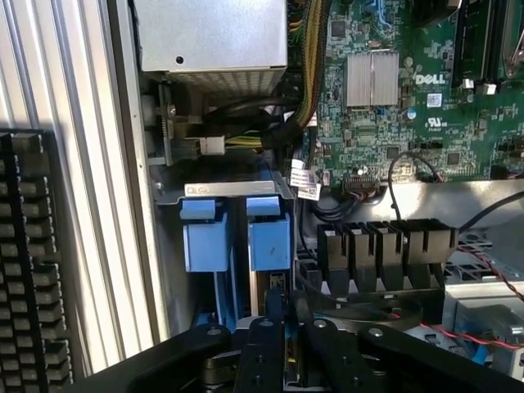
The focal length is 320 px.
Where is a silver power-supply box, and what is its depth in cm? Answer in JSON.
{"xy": [223, 47], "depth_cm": 13.6}
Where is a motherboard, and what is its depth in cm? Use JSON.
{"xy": [426, 88], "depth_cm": 28.5}
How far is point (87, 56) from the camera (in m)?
0.293
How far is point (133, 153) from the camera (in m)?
0.143
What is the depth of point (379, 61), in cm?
27.0
